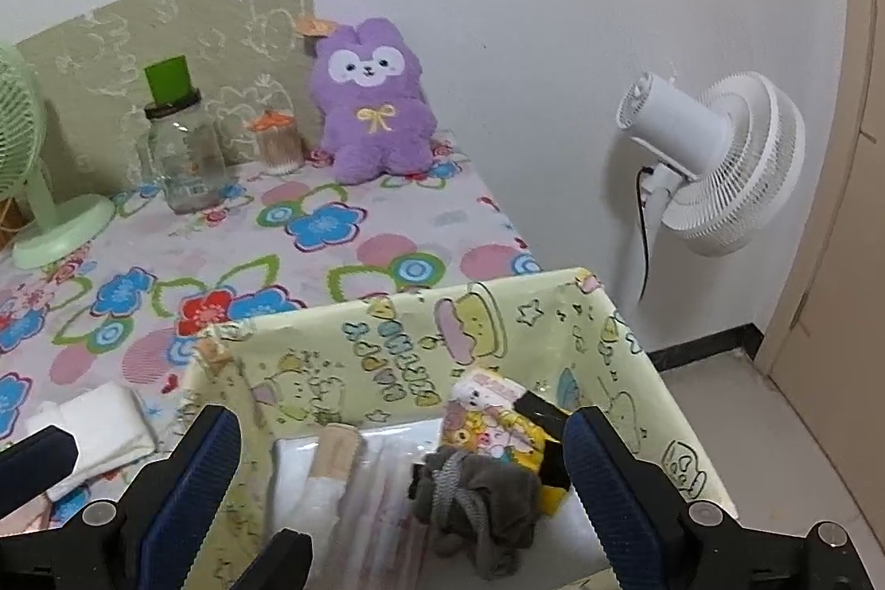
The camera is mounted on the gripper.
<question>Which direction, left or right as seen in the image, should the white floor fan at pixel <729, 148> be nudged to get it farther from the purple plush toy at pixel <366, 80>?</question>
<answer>Right</answer>
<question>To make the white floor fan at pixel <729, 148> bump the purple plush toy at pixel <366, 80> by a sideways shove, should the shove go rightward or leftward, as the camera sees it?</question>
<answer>Leftward</answer>
